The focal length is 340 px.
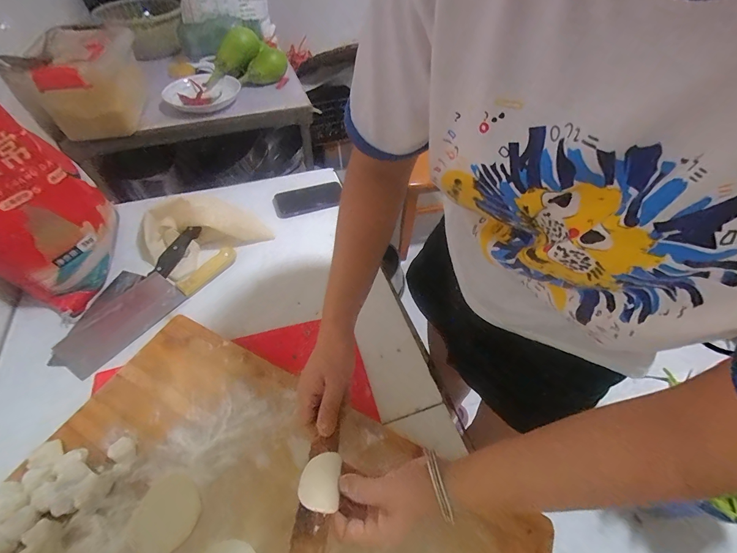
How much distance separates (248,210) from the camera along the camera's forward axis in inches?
27.07

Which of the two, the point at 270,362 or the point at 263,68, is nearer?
the point at 270,362

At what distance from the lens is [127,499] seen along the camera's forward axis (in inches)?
15.09

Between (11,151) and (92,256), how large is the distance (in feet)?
0.569

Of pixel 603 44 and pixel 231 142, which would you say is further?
pixel 231 142

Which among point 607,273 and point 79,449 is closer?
point 607,273

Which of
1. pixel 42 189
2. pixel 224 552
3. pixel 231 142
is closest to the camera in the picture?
pixel 224 552

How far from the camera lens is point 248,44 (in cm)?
95.2

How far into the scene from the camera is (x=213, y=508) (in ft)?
1.241

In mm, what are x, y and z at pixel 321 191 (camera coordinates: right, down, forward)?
(-104, -189, 755)

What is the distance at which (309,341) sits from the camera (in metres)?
0.526

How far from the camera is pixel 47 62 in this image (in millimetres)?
737

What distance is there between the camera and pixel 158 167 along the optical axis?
99.6 centimetres

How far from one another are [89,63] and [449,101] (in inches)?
34.87

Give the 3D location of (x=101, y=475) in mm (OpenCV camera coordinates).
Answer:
(-307, 229, 393)

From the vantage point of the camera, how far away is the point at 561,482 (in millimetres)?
284

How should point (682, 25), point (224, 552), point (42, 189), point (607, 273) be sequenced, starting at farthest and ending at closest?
point (42, 189), point (224, 552), point (607, 273), point (682, 25)

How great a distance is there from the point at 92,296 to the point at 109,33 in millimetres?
703

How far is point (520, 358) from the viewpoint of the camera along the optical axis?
1.828ft

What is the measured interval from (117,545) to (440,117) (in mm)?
529

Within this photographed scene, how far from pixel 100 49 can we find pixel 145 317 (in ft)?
2.289

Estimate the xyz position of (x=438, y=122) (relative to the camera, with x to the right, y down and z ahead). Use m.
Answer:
(0.059, -0.130, 0.288)

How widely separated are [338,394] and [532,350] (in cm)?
35.2
